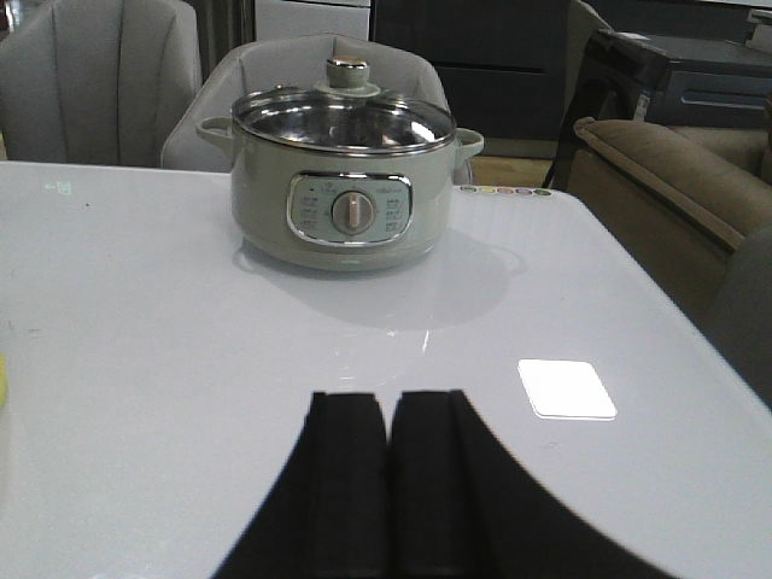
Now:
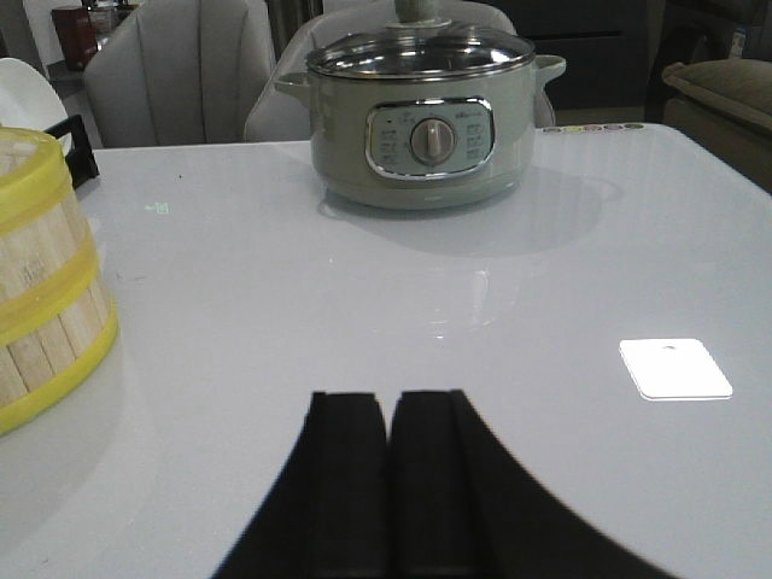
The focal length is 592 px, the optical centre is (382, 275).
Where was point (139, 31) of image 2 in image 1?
[54, 21]
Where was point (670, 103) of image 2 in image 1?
[579, 153]
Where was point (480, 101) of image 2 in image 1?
[401, 179]
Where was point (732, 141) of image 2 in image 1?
[629, 199]
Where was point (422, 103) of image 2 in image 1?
[346, 176]
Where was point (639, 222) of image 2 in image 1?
[538, 301]
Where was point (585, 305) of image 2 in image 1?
[483, 392]
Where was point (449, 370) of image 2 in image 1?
hidden
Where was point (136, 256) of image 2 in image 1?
[33, 302]
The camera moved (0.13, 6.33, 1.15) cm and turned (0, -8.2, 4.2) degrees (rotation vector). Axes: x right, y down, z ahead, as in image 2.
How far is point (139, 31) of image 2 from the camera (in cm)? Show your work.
Match in image 1: (54, 21)
Lens distortion: small
Without the rotation = (54, 21) rotated by (0, 8.2, -4.2) degrees = (141, 58)
Shift in y = 58 − 31 = 27 px
Pixels from centre = 58 − 275 = -217 px
Depth = (focal length × move down − pixels from centre × move ahead) / shift = (592 × 6.33 − (-217) × 1.15) / 27 = (3747.36 − (-249.55)) / 27 = 3996.91 / 27 = 148.0 cm
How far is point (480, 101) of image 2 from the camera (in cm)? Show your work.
Match in image 1: (401, 179)
Lens distortion: small
Without the rotation = (401, 179) rotated by (0, 8.2, -4.2) degrees = (479, 173)
Shift in y = 173 − 101 = 72 px
Pixels from centre = 173 − 275 = -102 px
Depth = (focal length × move down − pixels from centre × move ahead) / shift = (592 × 6.33 − (-102) × 1.15) / 72 = (3747.36 − (-117.3)) / 72 = 3864.66 / 72 = 53.7 cm
